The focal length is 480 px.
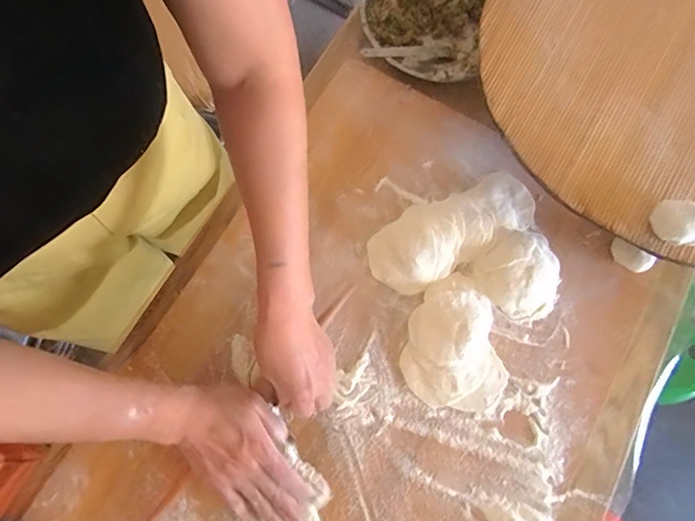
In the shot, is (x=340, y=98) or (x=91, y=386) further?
(x=340, y=98)

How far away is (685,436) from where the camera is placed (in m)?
1.232

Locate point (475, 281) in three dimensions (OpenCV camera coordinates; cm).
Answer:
(15.9, 2.6, 60.1)

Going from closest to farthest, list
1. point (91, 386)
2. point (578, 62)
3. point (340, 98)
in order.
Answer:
point (91, 386) → point (578, 62) → point (340, 98)

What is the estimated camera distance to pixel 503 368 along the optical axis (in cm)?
57.3

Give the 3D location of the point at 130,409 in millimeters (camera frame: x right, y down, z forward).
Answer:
(-197, 136, 440)

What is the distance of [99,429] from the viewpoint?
0.423 m

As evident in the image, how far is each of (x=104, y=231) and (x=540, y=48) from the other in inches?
20.61

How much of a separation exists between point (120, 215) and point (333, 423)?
32.1cm

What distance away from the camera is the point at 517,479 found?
539 millimetres

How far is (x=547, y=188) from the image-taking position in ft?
1.733

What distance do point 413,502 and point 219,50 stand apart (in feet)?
1.591

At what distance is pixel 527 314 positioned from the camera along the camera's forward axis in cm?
58.8

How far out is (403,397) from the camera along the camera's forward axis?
562 mm

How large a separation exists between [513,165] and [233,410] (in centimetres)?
46.2

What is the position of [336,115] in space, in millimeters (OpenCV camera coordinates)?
(-15, -193, 642)

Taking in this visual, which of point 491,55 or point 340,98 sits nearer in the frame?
point 491,55

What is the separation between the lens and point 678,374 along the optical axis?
0.914 metres

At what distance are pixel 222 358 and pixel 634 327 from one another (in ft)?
1.632

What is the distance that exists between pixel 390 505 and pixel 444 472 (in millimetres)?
70

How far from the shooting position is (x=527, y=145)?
1.767ft

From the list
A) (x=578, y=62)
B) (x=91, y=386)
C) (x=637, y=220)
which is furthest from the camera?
(x=578, y=62)
